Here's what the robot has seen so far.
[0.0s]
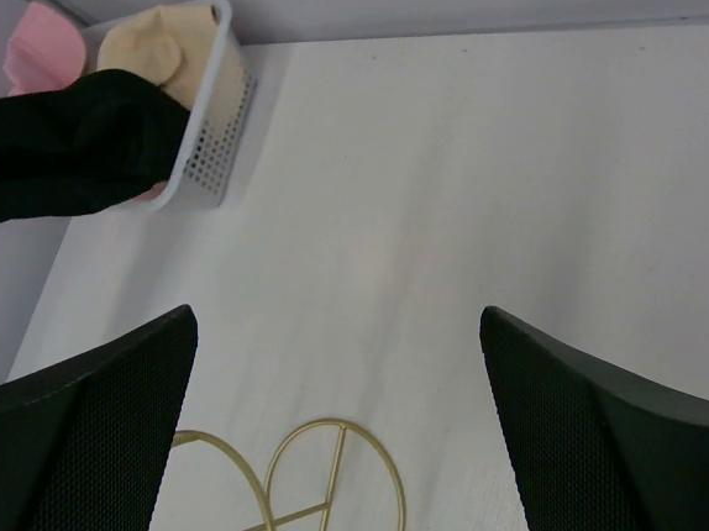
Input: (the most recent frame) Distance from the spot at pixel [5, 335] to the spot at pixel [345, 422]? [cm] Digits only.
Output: 63.7
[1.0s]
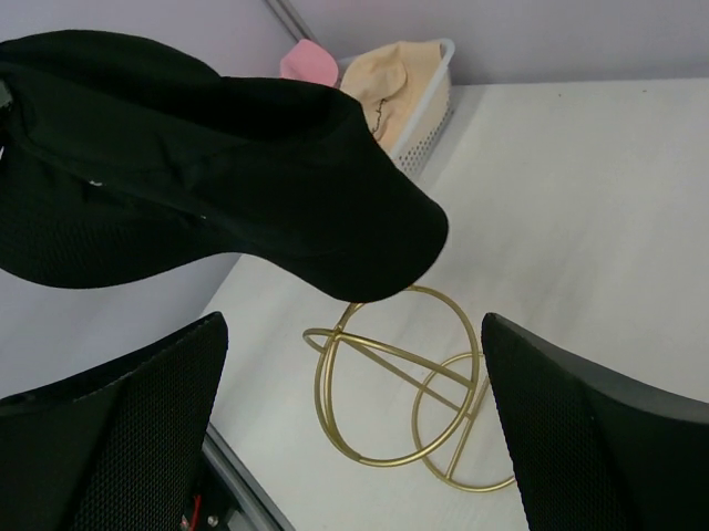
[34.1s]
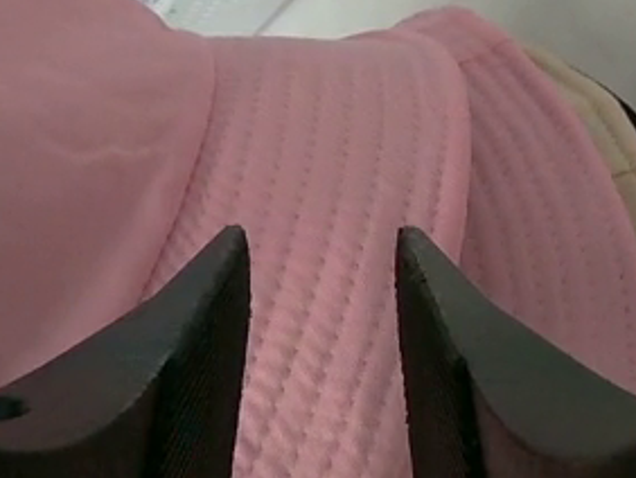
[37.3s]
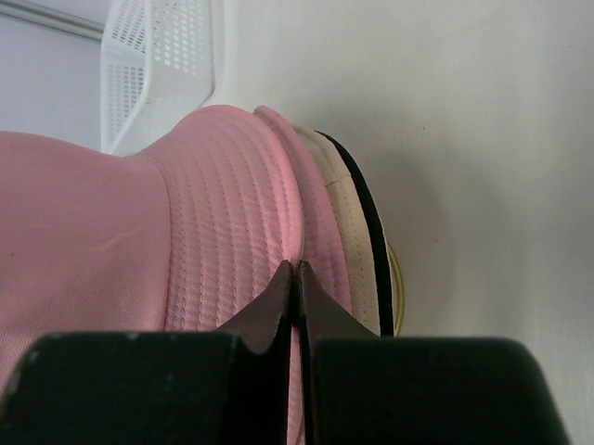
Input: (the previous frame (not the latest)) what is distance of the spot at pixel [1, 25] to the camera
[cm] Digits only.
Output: 18.2
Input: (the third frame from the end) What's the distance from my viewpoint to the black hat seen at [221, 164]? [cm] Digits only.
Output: 21.4
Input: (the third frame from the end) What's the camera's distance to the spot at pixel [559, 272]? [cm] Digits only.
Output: 48.5
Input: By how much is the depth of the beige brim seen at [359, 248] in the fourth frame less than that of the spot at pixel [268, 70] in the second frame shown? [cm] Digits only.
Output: 70.3
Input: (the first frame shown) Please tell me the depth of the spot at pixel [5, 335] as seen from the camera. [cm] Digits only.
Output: 76.0
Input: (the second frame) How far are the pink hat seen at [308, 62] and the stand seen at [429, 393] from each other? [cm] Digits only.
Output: 61.8
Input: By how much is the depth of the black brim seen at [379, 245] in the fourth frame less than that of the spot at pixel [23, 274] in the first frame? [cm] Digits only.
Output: 59.6
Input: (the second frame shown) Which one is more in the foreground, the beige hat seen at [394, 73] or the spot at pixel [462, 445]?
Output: spot at pixel [462, 445]
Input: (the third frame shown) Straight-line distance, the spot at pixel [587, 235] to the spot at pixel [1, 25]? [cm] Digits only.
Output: 13.5
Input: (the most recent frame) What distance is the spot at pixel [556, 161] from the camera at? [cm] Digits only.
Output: 18.8
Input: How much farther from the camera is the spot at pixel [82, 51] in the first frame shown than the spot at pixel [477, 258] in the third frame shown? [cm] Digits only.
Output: 39.8
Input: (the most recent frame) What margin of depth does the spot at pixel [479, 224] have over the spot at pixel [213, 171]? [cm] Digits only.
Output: 5.3
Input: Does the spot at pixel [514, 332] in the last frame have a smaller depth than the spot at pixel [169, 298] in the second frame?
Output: Yes.
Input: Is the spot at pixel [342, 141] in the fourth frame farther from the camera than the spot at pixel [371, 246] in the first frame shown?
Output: No.
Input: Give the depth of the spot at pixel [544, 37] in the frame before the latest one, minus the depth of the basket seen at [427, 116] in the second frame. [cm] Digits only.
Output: -26.8
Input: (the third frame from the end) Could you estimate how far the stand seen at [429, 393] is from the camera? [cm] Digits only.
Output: 50.1
